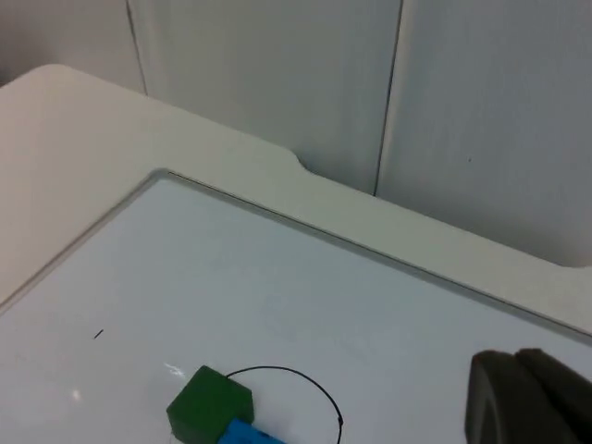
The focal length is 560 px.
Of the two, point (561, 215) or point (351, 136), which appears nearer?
point (561, 215)

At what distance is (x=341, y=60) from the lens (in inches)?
25.85

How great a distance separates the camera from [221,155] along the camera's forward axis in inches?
30.67

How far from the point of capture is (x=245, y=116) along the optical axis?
795 millimetres

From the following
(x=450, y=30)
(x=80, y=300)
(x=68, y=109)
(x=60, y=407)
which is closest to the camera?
(x=60, y=407)

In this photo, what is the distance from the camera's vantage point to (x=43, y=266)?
2.100ft

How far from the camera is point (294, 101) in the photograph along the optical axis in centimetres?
73.3

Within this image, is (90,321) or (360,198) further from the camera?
(360,198)

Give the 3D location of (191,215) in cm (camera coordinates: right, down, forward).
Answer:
(-12.6, -2.8, 69.0)

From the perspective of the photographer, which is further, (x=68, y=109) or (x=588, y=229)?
(x=68, y=109)

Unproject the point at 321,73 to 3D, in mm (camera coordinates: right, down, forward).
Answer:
(32, -199, 683)

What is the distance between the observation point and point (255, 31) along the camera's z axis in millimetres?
693

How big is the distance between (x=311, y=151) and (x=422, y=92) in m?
0.191

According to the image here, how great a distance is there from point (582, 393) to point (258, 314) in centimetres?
49.7

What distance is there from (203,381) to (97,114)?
53.7cm

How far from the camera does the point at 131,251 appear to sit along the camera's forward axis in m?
0.652

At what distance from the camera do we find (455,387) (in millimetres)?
525

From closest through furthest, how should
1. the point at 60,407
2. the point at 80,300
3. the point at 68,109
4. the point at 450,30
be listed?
the point at 60,407 < the point at 450,30 < the point at 80,300 < the point at 68,109

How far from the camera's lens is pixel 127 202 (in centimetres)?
71.3

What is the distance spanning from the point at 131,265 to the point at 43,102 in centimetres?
39.9

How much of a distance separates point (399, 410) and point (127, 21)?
63.7cm

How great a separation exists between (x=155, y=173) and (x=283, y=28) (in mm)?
251

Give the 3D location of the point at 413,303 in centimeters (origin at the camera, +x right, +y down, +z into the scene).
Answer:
(12.4, 6.9, 59.1)
